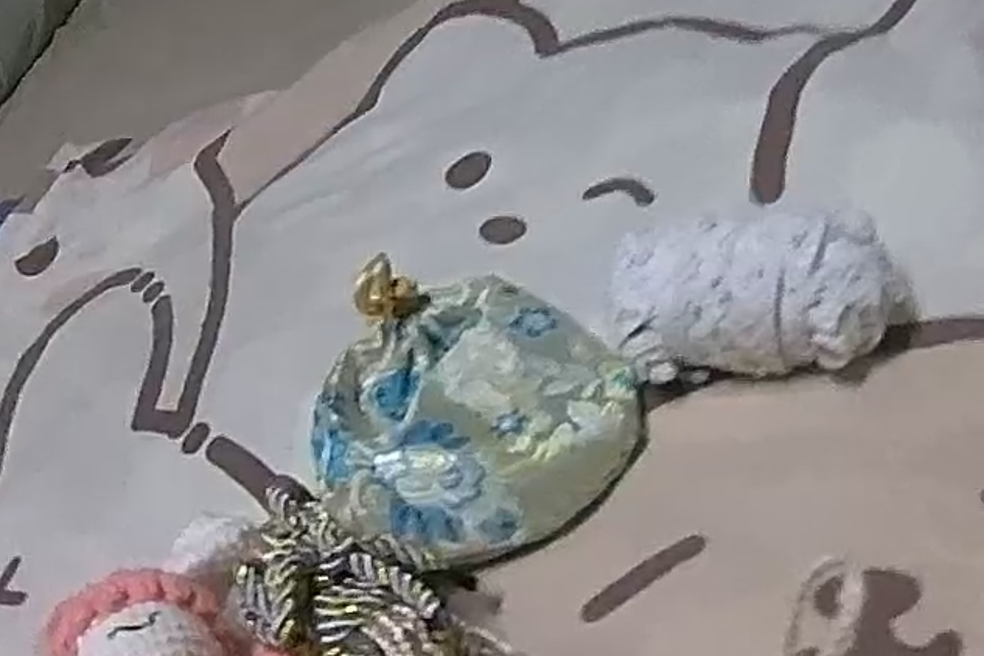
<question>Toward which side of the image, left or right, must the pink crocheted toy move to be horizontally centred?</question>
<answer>Right</answer>
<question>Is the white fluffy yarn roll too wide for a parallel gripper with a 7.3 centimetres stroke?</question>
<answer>No</answer>
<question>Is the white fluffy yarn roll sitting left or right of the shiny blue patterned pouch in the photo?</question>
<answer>Right</answer>
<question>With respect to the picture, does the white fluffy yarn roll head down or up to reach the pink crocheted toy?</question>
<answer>Down</answer>
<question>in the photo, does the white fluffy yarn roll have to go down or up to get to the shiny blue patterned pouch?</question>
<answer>Down</answer>
